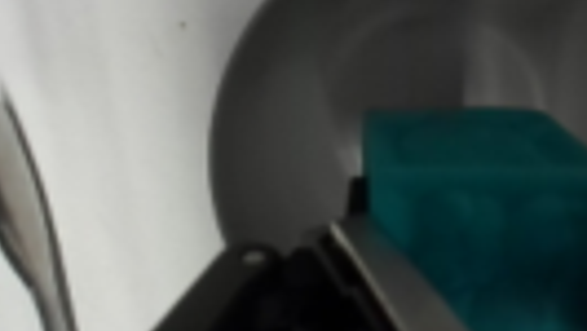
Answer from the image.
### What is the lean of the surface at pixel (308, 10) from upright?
19 degrees

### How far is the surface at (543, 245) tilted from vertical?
86 degrees

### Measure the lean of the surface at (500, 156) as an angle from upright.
3 degrees

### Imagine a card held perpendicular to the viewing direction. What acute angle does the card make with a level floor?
17 degrees

